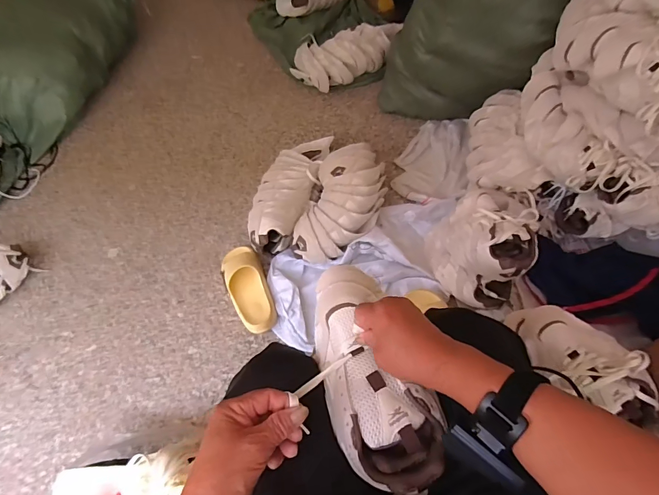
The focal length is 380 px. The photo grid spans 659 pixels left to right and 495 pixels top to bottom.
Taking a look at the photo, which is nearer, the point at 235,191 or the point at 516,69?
the point at 516,69

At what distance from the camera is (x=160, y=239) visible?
1.10 m

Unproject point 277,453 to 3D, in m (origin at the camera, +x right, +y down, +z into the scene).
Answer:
(-0.048, 0.192, 0.352)

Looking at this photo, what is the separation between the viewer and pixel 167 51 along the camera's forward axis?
159.1 centimetres

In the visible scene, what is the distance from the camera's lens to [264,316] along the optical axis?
35.76 inches

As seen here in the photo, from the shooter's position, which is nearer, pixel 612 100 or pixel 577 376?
pixel 577 376

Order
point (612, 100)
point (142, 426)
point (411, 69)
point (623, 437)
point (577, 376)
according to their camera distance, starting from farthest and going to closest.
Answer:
point (411, 69) > point (142, 426) > point (612, 100) > point (577, 376) > point (623, 437)

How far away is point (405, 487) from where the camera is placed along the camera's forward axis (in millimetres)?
367

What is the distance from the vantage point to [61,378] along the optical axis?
2.947 ft

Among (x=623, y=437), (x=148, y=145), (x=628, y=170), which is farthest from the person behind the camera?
(x=148, y=145)

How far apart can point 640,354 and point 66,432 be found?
1.11m

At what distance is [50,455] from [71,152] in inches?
38.77

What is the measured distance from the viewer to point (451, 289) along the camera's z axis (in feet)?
2.88

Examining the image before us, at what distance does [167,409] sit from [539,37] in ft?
3.90

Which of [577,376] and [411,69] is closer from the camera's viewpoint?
[577,376]

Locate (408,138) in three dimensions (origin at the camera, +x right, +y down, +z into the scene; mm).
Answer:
(262, -363, 1253)

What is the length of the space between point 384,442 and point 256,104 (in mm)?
1305

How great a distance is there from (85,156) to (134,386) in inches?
34.31

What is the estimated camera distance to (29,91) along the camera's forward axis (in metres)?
1.22

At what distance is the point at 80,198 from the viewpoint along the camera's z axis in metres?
1.21

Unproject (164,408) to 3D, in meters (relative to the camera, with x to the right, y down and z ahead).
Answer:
(-0.374, 0.364, 0.851)

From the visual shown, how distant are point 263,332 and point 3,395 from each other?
62.7cm

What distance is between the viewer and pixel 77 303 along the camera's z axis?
997 millimetres
